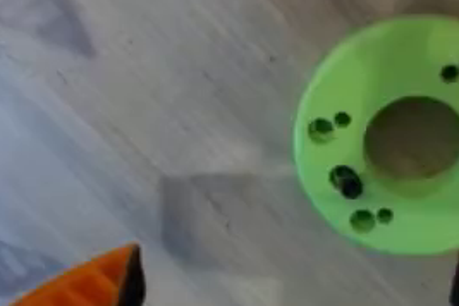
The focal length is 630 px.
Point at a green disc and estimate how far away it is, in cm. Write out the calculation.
Pixel: (430, 57)
Opposite edges: (420, 16), (420, 253)
Span in pixels = 253 - 16 = 237 px
Real span ≈ 8.6 cm
Depth = focal length · real span / span in pixels = 630 · 8.6 / 237 = 22.9 cm
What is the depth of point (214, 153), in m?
0.258
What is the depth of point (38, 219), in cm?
28.4
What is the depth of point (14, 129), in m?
0.266
